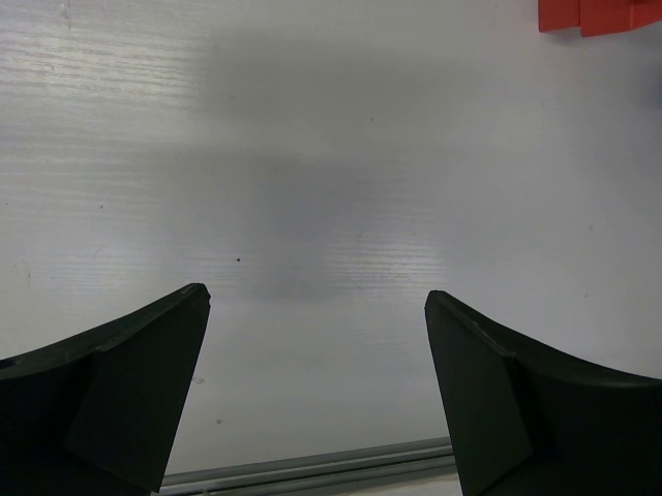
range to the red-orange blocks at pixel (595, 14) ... 21cm
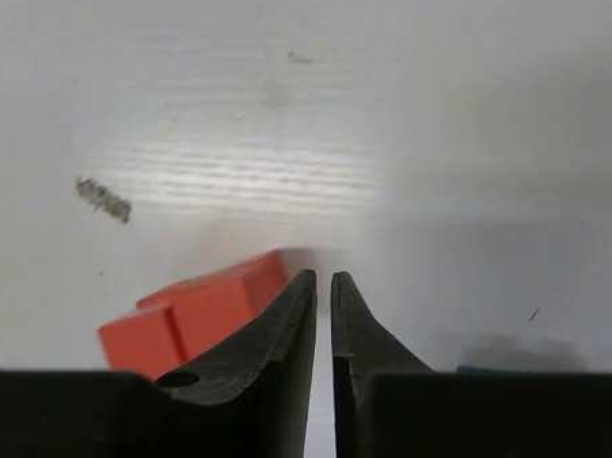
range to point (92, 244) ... 27cm
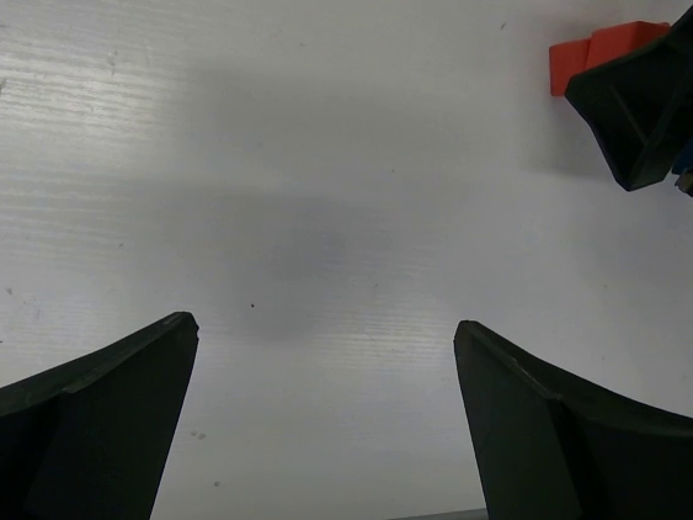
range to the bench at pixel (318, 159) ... 27cm
